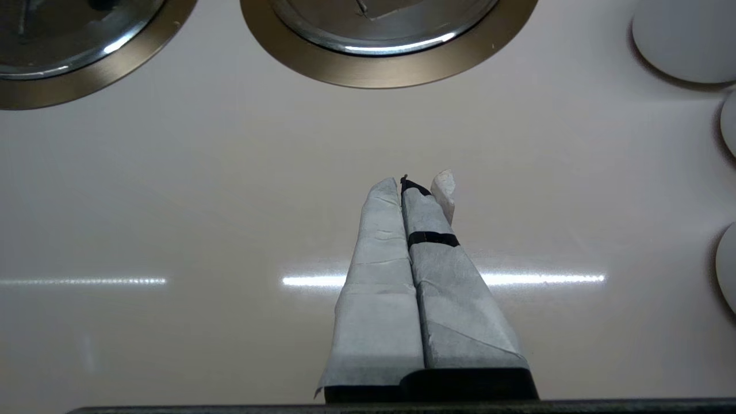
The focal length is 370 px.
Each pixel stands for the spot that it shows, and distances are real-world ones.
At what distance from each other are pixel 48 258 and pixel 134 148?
11.0 centimetres

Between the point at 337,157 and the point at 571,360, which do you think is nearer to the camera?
the point at 571,360

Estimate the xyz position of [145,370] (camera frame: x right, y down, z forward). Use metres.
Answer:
(-0.156, 0.113, 0.255)

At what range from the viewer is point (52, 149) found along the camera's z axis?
1.094 ft

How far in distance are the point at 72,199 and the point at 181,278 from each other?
0.130 metres

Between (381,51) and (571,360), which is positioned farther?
(381,51)

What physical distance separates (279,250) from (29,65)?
33.0 cm

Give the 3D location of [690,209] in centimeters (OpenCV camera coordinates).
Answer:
(22.8, 0.1, 26.0)

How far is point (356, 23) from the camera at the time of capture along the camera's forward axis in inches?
13.47

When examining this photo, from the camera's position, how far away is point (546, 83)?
31.1 cm

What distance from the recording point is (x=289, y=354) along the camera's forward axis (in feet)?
0.820

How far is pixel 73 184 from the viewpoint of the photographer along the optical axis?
12.48 inches

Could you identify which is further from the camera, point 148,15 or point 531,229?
point 148,15

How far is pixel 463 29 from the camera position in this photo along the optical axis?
0.331 metres

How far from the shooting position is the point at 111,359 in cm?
26.0

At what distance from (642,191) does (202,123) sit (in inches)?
14.10

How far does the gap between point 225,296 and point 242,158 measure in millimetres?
113

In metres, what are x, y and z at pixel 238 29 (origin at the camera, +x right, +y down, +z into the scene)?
(-0.131, -0.177, 0.366)

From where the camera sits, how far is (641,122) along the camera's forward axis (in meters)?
0.289

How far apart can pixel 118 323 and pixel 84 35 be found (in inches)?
11.54

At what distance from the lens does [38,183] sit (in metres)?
0.321
